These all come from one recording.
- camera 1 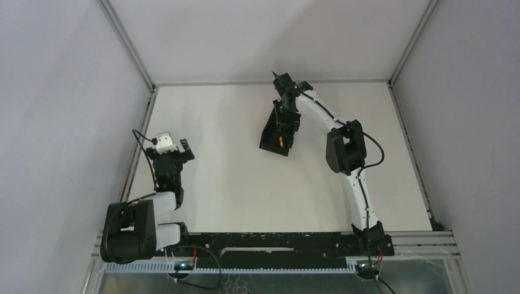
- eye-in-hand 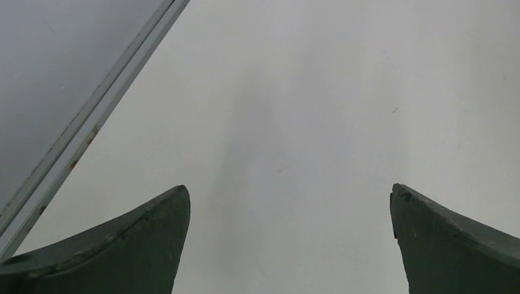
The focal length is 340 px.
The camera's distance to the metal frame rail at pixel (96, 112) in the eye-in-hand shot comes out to 336 mm.
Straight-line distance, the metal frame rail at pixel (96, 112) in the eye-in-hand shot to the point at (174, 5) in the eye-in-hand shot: 166 mm.
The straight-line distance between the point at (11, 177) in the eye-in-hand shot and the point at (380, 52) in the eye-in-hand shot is 353 mm.
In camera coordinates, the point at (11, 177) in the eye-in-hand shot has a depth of 305 mm.
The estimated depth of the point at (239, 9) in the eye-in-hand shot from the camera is 386 mm.
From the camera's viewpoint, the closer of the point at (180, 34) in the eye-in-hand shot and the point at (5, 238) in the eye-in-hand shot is the point at (5, 238) in the eye-in-hand shot.
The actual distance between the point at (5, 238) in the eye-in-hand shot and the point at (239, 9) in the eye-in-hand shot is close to 299 mm.
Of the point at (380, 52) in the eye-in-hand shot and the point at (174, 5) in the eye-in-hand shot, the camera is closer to the point at (380, 52) in the eye-in-hand shot.
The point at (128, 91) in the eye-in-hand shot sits 327 mm from the camera.
